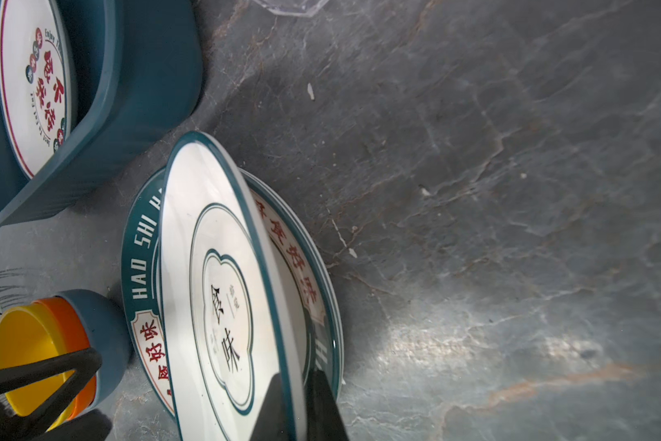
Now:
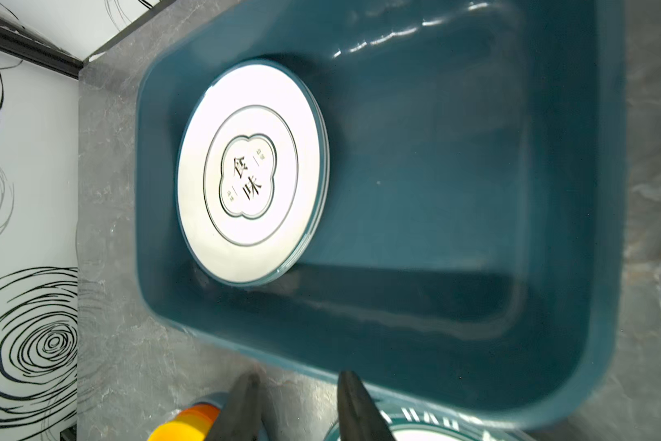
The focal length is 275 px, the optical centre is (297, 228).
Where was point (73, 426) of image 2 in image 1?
hidden
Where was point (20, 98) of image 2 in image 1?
out of view
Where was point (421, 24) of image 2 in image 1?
out of view
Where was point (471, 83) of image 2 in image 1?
out of view
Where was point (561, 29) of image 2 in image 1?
out of view
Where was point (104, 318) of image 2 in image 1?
[17, 301]
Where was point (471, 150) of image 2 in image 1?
out of view
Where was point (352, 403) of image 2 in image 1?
on the gripper
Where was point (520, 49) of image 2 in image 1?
out of view
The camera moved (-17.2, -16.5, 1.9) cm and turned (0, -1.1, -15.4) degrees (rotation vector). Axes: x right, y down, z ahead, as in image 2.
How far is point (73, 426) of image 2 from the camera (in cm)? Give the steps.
In image 1: hidden, so can't triangulate
Estimated depth ≈ 60.5 cm
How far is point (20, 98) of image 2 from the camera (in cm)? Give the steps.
In image 1: out of view, so can't triangulate
Estimated depth ≈ 53.2 cm
